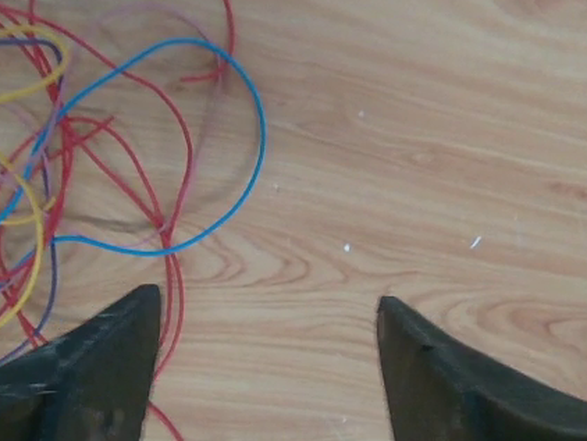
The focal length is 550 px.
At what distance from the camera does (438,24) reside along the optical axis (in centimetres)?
26.0

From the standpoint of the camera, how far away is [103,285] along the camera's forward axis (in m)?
0.223

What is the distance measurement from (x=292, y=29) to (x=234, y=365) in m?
0.150

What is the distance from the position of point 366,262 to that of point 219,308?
70mm

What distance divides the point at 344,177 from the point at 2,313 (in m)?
0.154

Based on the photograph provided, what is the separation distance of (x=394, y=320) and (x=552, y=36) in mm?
212

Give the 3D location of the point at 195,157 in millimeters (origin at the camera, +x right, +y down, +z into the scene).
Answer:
(-42, -27, 233)

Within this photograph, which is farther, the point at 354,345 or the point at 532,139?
the point at 532,139

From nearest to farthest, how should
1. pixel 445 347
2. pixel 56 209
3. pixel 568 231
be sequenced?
pixel 445 347
pixel 56 209
pixel 568 231

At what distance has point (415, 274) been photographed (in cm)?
25.5

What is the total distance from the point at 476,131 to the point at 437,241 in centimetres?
5.6

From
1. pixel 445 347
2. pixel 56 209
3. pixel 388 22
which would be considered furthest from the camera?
pixel 388 22

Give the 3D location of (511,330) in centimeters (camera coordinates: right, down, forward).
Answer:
(10.5, 5.3, 26.6)

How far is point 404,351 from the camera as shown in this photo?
119mm

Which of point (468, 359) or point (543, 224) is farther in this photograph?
point (543, 224)

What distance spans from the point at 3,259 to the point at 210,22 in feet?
0.432

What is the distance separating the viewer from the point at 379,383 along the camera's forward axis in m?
0.250

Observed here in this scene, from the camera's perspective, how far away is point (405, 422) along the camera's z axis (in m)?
0.117

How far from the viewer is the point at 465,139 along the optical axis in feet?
0.859

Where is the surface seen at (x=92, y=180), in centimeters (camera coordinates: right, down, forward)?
(-8.4, -1.7, 22.3)

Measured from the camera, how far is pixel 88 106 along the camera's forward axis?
22.3cm

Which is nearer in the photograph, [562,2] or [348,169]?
[348,169]

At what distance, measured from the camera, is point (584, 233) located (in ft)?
0.906
